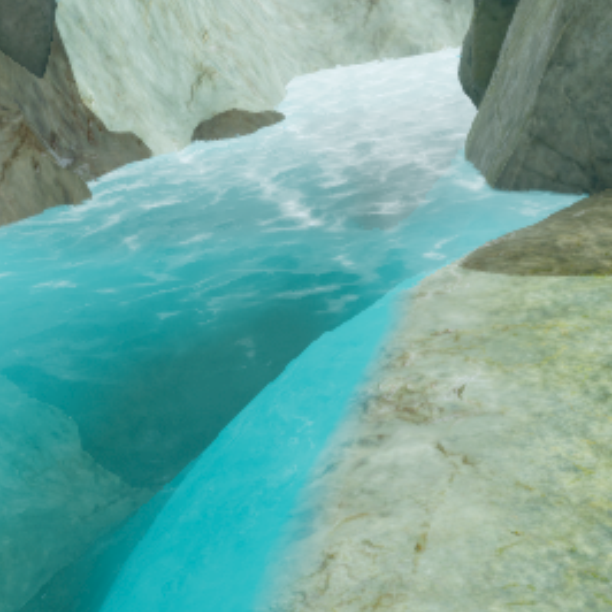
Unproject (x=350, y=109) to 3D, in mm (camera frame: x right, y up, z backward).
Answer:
(1969, 10446, -44663)

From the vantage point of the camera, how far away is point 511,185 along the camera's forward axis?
17456 millimetres

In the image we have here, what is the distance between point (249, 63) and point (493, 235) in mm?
18459

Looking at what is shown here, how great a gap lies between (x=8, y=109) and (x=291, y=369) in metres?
14.1

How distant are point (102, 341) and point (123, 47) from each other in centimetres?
1208

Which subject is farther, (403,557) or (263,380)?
(263,380)

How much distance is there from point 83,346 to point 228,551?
13282 mm

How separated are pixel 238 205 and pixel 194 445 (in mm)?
9797

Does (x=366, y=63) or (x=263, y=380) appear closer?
(x=263, y=380)

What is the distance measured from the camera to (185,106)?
28.3m

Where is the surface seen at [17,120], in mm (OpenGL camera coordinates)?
(-8049, 5038, -20380)

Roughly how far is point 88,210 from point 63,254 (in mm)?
1493

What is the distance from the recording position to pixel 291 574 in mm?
6282

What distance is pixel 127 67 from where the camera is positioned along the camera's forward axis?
26.7m

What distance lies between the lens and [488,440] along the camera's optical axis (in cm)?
774

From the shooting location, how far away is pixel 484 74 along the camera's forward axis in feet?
79.1

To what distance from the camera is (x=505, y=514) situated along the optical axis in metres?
6.57

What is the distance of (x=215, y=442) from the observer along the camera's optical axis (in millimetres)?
10103

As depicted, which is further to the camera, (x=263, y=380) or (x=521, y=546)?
(x=263, y=380)

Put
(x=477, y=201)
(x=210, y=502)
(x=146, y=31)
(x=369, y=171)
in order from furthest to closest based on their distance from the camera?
(x=369, y=171) > (x=146, y=31) > (x=477, y=201) > (x=210, y=502)

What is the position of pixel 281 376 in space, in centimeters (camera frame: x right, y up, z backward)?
(-43, -113, -1148)

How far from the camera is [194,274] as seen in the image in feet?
74.5

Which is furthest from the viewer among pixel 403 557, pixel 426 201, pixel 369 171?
pixel 369 171
